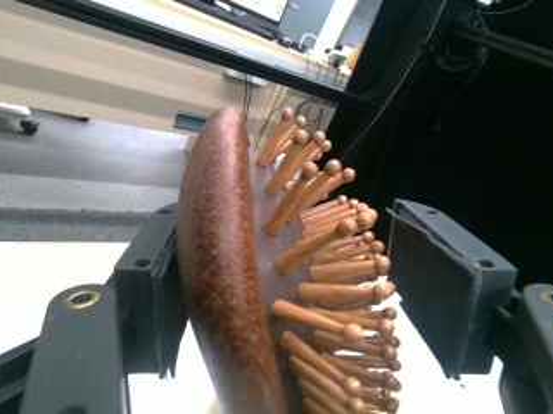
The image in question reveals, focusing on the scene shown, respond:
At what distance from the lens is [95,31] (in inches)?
41.48

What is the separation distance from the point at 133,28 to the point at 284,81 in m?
0.448

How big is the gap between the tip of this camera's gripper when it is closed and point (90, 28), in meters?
1.191

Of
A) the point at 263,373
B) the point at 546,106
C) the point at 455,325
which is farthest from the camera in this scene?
the point at 546,106

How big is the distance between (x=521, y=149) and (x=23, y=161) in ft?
5.646

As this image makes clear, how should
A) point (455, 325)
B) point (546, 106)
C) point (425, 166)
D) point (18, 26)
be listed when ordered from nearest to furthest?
point (455, 325) < point (18, 26) < point (546, 106) < point (425, 166)

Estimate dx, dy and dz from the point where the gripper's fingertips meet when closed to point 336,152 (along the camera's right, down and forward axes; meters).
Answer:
(0.214, -0.208, 1.285)

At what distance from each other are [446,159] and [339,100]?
43.7 cm

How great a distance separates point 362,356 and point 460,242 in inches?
1.34

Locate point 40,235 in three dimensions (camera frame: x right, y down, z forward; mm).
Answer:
(-742, 90, 1132)

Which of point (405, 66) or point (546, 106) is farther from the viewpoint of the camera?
point (405, 66)

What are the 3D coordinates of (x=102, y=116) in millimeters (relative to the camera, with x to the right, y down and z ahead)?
(-587, -306, 1229)

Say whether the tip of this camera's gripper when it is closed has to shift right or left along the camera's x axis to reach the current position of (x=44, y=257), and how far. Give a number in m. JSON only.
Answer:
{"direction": "left", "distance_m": 0.203}

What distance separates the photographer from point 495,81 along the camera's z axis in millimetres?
1211

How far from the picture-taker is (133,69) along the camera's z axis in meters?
1.173

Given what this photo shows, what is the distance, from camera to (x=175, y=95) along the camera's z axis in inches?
51.04

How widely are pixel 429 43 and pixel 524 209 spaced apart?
23.14 inches

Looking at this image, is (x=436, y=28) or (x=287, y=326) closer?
(x=287, y=326)

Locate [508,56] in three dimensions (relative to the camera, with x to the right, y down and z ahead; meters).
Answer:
(0.671, -0.438, 1.119)

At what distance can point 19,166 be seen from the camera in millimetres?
1355

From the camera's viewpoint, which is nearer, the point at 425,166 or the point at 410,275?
the point at 410,275

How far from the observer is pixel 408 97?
51.31 inches

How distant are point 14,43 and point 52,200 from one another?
0.526 metres

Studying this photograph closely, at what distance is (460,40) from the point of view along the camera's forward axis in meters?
1.234

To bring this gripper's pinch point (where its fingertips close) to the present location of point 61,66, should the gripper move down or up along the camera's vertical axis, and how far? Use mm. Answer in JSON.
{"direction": "up", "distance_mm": 426}

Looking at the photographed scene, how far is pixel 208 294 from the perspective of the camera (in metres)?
0.064

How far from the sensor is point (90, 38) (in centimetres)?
105.9
